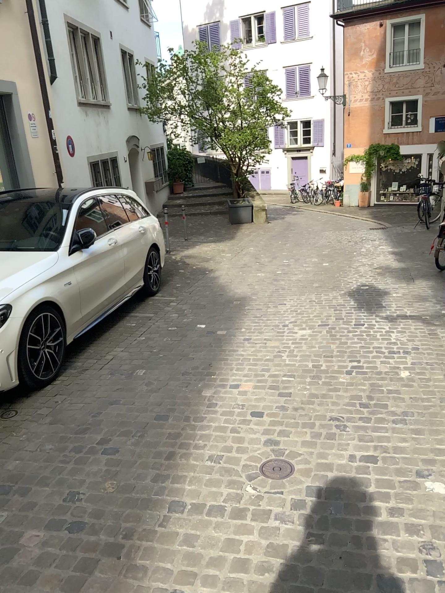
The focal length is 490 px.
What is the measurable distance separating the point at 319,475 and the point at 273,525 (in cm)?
44

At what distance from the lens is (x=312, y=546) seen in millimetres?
2059

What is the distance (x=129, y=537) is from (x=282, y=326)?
2931 mm

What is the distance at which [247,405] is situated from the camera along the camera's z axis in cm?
333

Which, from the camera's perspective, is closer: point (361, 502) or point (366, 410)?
point (361, 502)

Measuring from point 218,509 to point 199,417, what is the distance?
0.93m

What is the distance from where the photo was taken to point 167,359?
4.30m

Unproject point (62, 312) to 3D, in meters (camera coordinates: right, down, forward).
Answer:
(-1.36, 0.19, 4.21)

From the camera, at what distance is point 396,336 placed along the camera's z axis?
4320 millimetres

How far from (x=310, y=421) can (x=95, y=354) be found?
2.29 m

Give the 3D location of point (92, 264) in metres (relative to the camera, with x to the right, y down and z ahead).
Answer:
(-1.24, -0.25, 4.75)

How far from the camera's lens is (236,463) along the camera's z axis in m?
2.68

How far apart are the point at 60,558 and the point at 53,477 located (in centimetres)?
64

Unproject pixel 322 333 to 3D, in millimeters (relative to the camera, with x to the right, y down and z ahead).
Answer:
(929, 402, 4551)

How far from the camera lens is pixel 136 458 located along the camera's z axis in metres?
2.80

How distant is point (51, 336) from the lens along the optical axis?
158 inches

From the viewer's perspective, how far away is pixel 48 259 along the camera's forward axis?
14.7 feet

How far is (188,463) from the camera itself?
2.71 meters

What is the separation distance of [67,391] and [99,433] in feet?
2.54
